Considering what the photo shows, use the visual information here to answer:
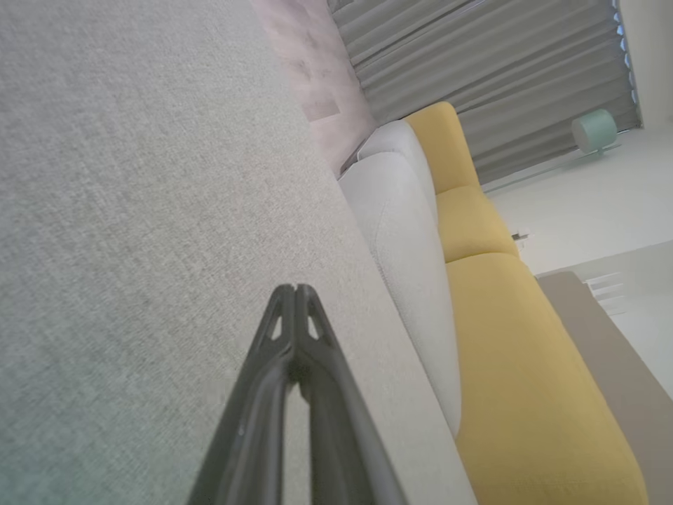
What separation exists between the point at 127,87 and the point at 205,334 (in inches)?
4.69

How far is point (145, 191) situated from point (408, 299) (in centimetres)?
62.0

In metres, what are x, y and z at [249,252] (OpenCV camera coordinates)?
(-0.049, 0.000, 0.189)

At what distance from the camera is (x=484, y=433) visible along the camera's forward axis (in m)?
0.852

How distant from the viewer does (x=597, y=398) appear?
2.931 ft

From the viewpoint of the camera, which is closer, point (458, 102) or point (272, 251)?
point (272, 251)

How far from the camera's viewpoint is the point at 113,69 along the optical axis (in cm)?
14.5

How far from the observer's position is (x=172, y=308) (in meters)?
0.134

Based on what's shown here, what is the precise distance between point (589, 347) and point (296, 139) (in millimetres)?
1500

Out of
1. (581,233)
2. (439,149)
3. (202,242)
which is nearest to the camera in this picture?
(202,242)

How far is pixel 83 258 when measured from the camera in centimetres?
10.9

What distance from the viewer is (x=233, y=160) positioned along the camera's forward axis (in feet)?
0.672

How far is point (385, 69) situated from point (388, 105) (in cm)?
31.5

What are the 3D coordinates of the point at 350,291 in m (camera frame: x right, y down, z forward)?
(0.011, 0.034, 0.303)

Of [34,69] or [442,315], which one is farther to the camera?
[442,315]

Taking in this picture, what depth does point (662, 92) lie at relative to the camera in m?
2.968

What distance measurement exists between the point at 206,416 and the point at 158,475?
28 mm

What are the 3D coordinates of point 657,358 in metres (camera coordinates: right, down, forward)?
(1.315, 0.437, 1.498)

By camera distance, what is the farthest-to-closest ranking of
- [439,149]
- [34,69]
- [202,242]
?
[439,149] → [202,242] → [34,69]

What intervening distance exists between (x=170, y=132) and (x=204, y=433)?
141 millimetres

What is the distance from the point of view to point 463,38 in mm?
3095

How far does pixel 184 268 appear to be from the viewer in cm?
14.6

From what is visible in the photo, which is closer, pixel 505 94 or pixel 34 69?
pixel 34 69
